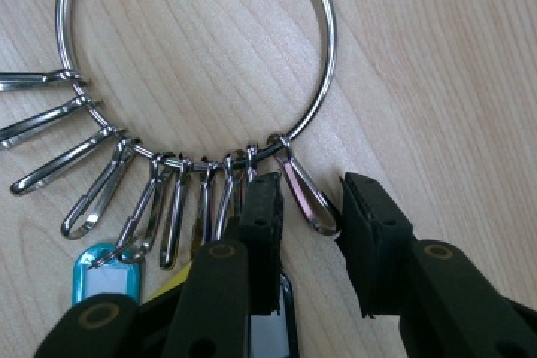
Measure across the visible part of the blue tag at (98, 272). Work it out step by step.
Physical size: about 2.2 cm
Edges: (73, 274), (140, 271)
Size in the image = sqrt((140 - 73)^2 + (274 - 271)^2) = 67 px
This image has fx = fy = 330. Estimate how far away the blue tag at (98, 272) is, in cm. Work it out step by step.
Depth = focal length * physical size / size in the image = 330 * 2.2 / 67 = 10.8 cm
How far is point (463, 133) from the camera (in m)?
0.116
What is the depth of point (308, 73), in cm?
11.0
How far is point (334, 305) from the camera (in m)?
0.121
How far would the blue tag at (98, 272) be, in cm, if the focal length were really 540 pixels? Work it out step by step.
Depth = focal length * physical size / size in the image = 540 * 2.2 / 67 = 17.7 cm
